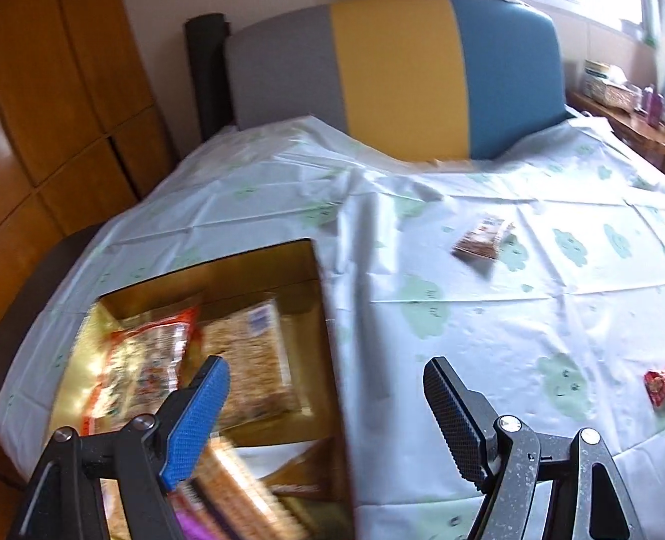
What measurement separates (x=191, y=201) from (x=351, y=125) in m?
0.58

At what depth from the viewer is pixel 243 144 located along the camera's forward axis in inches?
28.12

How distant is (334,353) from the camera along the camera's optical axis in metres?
0.20

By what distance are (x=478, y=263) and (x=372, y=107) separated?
2.362ft

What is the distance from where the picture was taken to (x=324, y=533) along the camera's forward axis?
5.47 inches

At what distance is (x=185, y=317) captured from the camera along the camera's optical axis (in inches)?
11.06

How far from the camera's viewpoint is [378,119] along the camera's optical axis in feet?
2.77

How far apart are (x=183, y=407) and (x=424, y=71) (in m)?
0.96

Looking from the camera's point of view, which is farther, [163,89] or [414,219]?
[163,89]

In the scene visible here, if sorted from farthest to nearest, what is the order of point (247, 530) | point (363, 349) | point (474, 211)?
1. point (474, 211)
2. point (363, 349)
3. point (247, 530)

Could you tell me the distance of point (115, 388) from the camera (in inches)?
9.31

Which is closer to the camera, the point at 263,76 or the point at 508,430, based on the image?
the point at 508,430

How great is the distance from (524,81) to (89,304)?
1190mm

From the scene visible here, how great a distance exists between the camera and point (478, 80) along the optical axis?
711 mm

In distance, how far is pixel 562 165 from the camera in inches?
24.58

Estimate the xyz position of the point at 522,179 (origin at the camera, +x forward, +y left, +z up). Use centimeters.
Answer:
(39.6, -29.3, 14.0)

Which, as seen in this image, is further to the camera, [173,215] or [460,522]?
[173,215]

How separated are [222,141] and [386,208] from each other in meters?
0.66

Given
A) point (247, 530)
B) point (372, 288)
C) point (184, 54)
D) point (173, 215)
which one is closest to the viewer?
point (247, 530)

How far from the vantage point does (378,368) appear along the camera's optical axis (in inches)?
8.95

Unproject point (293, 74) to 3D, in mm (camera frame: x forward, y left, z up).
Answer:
(806, 117, 602)

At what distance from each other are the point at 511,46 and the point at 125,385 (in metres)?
1.15

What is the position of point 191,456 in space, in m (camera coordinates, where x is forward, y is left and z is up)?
(0.070, 0.041, -0.054)
